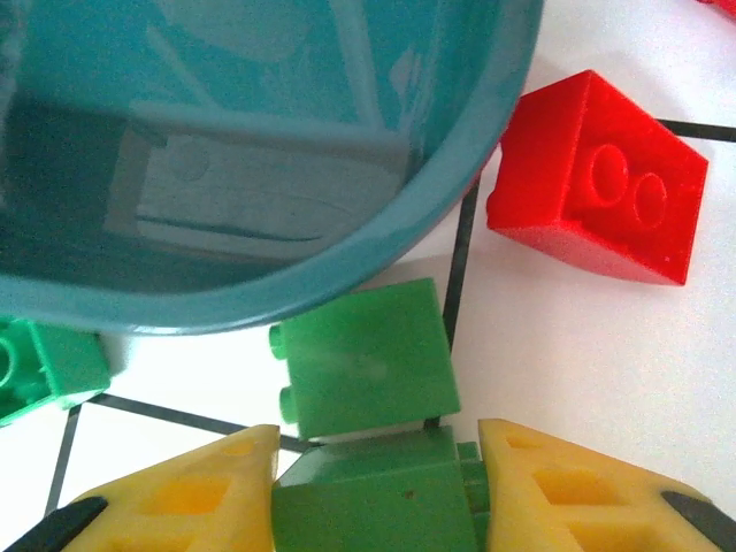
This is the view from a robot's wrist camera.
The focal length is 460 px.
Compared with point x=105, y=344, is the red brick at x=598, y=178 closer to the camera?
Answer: Yes
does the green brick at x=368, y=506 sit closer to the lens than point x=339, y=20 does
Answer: Yes
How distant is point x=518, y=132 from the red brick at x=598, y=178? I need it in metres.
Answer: Close to 0.020 m.
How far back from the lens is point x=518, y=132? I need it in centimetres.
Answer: Its depth is about 9.9 cm.
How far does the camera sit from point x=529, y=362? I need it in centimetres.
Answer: The depth is 11.6 cm.
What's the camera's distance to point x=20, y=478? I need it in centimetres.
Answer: Its depth is about 12.9 cm.
